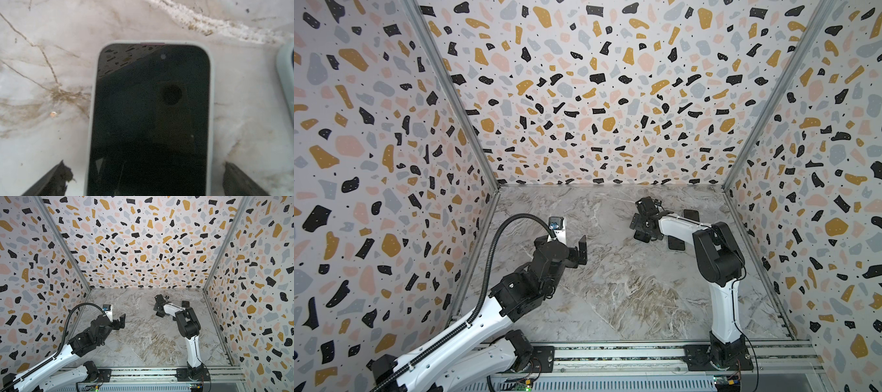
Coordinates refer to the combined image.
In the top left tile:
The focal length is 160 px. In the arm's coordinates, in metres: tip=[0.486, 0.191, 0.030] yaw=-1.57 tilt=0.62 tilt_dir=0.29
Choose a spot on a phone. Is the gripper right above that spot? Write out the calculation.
Phone: pixel (150, 125)
Going straight down, the gripper lands at: (144, 170)
Offset right in the image ≈ 0.004 m
Offset up in the image ≈ 0.025 m
Image right, in the arm's axes = (cos(yaw), sin(yaw)) = (cos(-1.57), sin(-1.57)) = (0.001, -1.000)
Image up, in the arm's axes = (-sin(yaw), cos(yaw)) = (1.000, 0.001)
Move = offset right * image right + offset up * image up = 0.004 * (0.001, -1.000) + 0.025 * (1.000, 0.001) = (0.025, -0.004) m
Goal = tip + move = (0.486, 0.191) + (0.025, -0.004) = (0.511, 0.187) m
Distance to move = sqrt(0.025^2 + (-0.004)^2) = 0.025 m
Lined up (within 0.02 m)? 0.025 >= 0.02, so no
